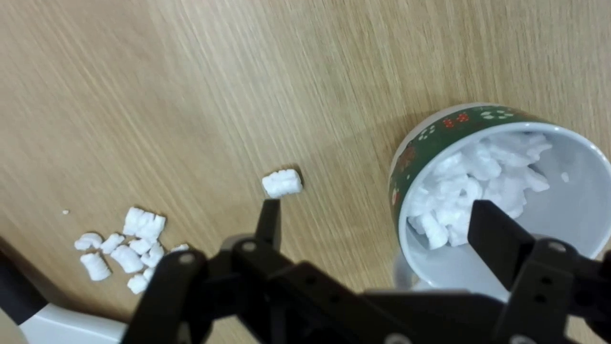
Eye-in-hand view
(1) Am I right that the spot at pixel (x=517, y=118) is closer to the camera than the spot at pixel (x=19, y=331), or not? True or false?
Solution: True.
(2) What's the range from the camera to the spot at pixel (x=140, y=248)?
Solution: 322 millimeters.
(3) i need the depth for the spot at pixel (x=295, y=266)
Solution: 98 millimeters.
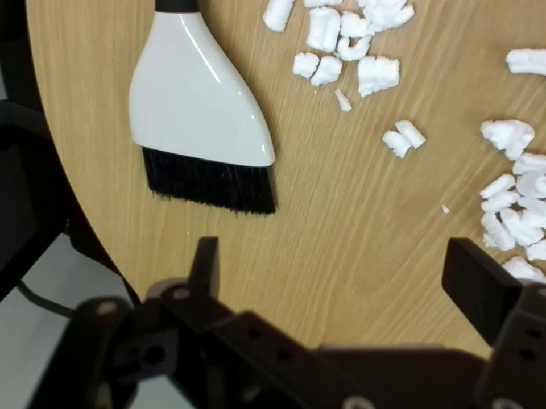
(4) Am I right that the spot at pixel (x=347, y=207) is closer to the camera than the spot at pixel (x=416, y=134), or not? True or false?
Solution: False.
(5) What's the range from the camera to the spot at pixel (x=32, y=318)?
Solution: 1411 millimeters.
(6) i need the depth for the spot at pixel (x=401, y=295)
Solution: 432 millimeters.
